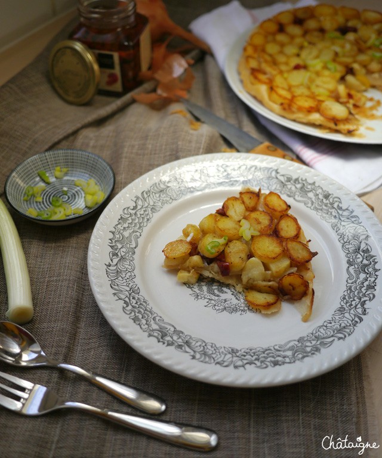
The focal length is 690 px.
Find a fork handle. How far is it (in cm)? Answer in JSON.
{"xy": [157, 428], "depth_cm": 46.7}
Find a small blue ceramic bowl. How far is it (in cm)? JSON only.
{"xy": [59, 186], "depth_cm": 64.4}
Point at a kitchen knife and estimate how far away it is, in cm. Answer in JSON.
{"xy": [235, 133], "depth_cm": 69.3}
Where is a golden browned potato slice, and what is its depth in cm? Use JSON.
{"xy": [263, 301], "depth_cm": 51.6}
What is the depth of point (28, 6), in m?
0.808
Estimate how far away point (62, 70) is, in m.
0.734
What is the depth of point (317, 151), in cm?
68.2
